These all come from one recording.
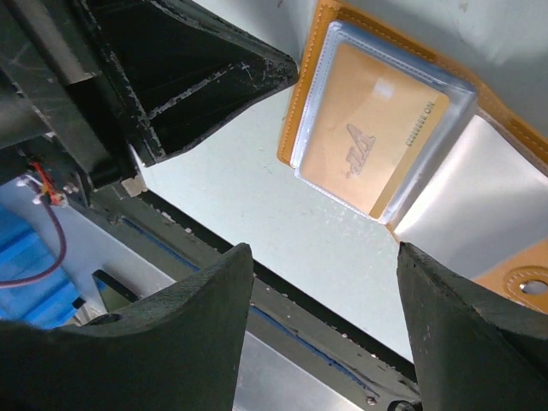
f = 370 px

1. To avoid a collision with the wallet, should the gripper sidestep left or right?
left
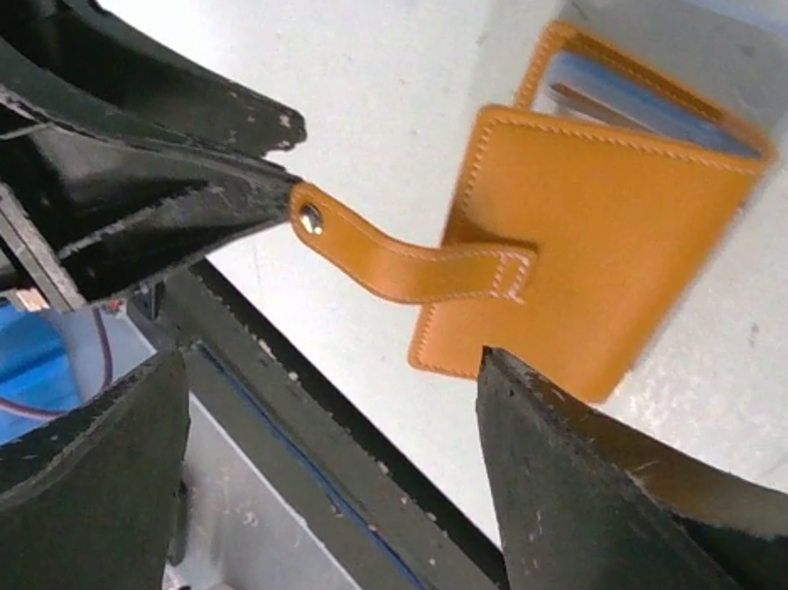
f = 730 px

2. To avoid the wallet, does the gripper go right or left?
left
